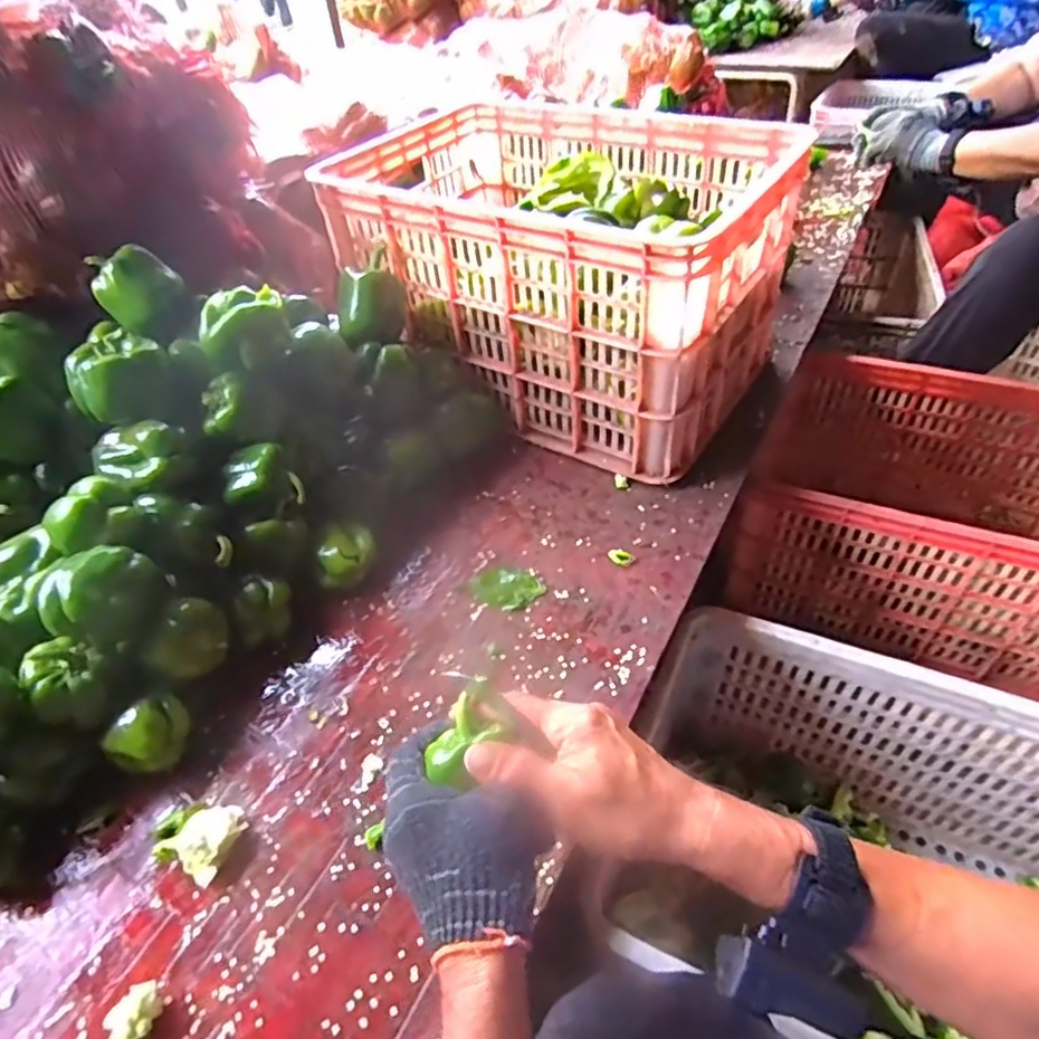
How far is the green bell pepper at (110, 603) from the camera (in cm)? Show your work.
Opposite edges: (37, 593), (166, 593)
True size ≈ 10.6 cm
Apparent size = 166 − 37 = 129 px
Focal length ≈ 650 px
Depth = focal length × true size ÷ apparent size = 650 × 10.6 ÷ 129 = 53.4 cm
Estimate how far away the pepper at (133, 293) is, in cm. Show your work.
Opposite edges: (90, 258), (180, 330)
True size ≈ 11.6 cm
Apparent size = √((180 − 90)² + (330 − 258)²) = 115 px
Depth = focal length × true size ÷ apparent size = 650 × 11.6 ÷ 115 = 65.6 cm
